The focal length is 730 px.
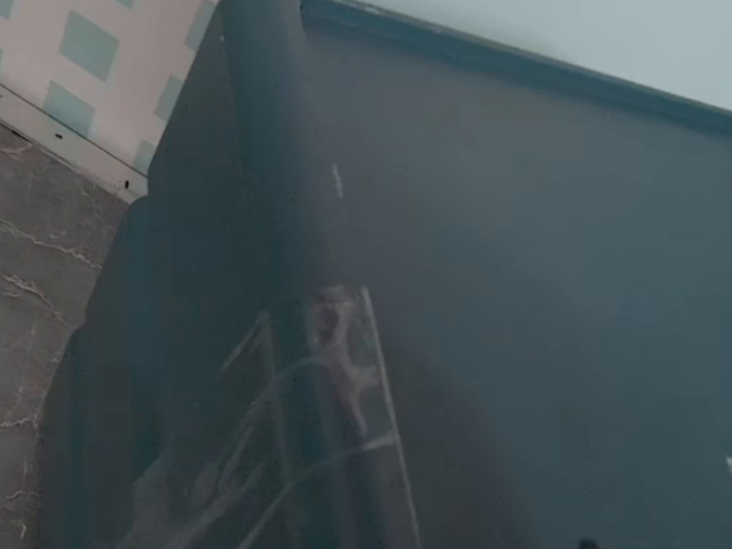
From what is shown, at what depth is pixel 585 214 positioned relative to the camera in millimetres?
177

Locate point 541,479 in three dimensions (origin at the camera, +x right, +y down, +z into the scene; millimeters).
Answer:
(27, 30, 126)

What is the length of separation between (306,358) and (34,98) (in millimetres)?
354

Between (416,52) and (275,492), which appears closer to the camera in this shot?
(275,492)

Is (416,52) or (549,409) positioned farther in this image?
(416,52)

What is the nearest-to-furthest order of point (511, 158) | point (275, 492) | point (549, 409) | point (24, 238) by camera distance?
point (275, 492) → point (549, 409) → point (511, 158) → point (24, 238)

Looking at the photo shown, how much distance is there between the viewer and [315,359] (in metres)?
0.108

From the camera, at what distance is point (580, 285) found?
0.531 ft

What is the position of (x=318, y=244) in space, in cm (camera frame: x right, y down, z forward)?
(-0.8, -0.5, 12.0)

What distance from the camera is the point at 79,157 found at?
1.286 ft

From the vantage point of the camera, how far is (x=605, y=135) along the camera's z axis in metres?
0.202

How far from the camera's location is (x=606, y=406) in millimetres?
146

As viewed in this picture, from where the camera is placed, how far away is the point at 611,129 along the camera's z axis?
0.669 ft

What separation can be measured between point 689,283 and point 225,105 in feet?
0.387

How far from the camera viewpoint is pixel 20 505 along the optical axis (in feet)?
0.935

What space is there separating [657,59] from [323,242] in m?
0.241

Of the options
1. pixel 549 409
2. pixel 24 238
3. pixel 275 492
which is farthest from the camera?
pixel 24 238

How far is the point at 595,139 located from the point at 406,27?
0.060m

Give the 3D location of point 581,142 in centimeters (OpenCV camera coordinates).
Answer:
(5.4, -3.3, 19.3)

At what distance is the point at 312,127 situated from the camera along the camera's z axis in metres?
0.136

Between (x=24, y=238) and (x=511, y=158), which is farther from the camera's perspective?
(x=24, y=238)

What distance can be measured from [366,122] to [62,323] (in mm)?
234

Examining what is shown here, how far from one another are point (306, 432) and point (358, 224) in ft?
0.140
